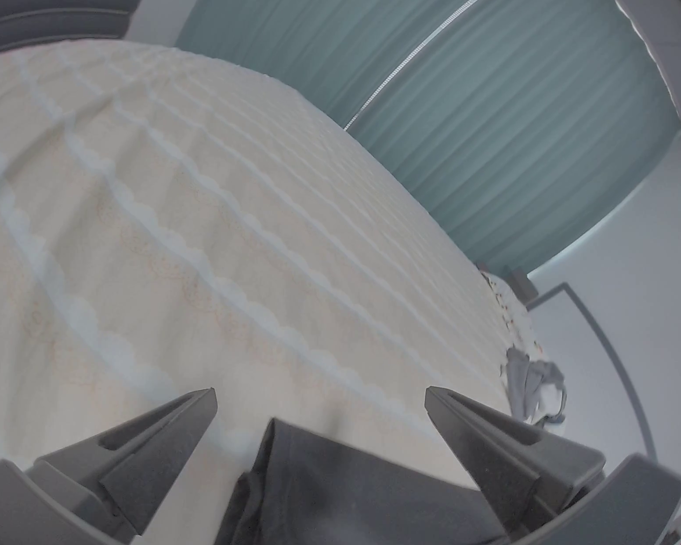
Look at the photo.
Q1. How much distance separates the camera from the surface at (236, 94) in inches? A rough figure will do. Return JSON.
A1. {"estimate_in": 15}

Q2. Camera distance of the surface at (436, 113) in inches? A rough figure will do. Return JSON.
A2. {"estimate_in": 46}

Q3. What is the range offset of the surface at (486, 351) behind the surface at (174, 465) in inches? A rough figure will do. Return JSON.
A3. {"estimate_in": 17}

